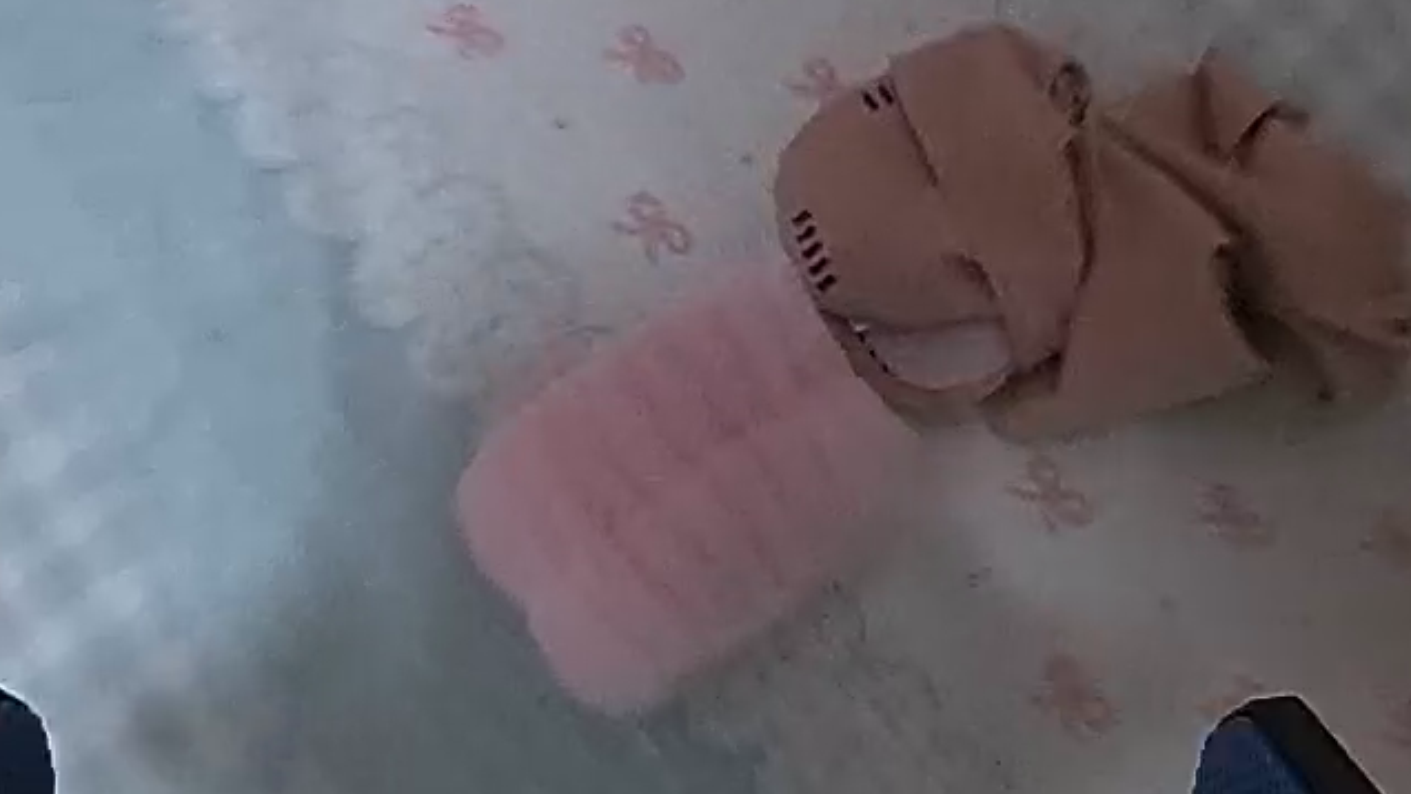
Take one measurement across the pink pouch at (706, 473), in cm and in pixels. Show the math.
True size ≈ 7.9 cm
Opposite edges: (517, 605), (852, 372)
Apparent size = sqrt((852 - 517)^2 + (605 - 372)^2) = 408 px
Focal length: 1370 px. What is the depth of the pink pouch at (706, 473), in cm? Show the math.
Depth = focal length * true size / apparent size = 1370 * 7.9 / 408 = 26.5 cm
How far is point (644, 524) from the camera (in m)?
0.247
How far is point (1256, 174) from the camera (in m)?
0.270
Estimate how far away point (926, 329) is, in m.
0.279
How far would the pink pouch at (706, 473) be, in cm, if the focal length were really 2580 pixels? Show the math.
Depth = focal length * true size / apparent size = 2580 * 7.9 / 408 = 50.0 cm
